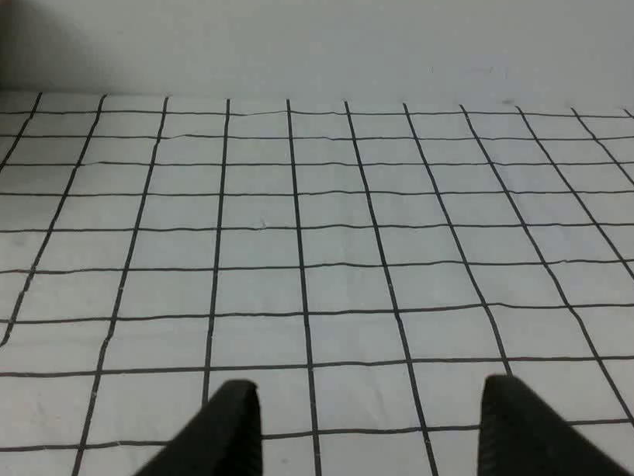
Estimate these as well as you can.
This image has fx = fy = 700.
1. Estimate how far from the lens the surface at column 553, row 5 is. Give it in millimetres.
549 millimetres
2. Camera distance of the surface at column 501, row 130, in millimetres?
552 millimetres
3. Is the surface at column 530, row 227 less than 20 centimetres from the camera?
No
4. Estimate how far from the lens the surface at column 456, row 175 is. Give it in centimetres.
49.3 centimetres
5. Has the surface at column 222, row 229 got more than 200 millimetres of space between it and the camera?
Yes
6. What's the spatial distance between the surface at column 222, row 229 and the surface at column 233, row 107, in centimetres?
17.5 centimetres
